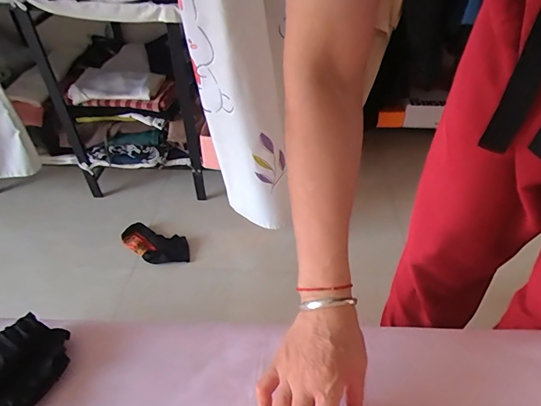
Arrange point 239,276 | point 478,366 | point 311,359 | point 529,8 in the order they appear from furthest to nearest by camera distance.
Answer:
1. point 239,276
2. point 478,366
3. point 529,8
4. point 311,359

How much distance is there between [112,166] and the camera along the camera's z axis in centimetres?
121.9

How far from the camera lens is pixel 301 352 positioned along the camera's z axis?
357mm

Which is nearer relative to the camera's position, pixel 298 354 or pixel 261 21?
pixel 298 354

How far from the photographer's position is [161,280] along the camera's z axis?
1072 mm

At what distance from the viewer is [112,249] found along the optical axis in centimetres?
135.1

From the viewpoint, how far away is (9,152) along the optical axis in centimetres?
114.3

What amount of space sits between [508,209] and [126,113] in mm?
1019

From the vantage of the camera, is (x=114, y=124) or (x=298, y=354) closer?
(x=298, y=354)

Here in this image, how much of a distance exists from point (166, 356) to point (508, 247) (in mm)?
518

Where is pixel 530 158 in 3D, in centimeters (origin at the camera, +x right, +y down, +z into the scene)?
(30.5, -5.2, 44.1)

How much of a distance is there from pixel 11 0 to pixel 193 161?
1.873 feet

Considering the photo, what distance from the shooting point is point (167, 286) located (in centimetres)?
106.8

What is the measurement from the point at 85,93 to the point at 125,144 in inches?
6.85

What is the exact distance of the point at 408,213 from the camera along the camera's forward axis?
130.2 cm

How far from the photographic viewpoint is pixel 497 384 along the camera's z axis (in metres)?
0.418

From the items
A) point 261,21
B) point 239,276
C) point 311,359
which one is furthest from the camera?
point 239,276

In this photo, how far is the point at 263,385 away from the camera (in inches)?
14.49

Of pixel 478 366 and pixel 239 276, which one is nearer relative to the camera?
pixel 478 366

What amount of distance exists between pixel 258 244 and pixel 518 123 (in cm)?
83.7

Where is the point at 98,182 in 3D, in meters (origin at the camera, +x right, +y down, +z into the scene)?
(-0.553, -0.067, 1.282)

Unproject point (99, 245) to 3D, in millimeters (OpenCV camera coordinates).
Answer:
(-572, 144, 1334)

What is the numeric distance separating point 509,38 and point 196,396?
520 millimetres
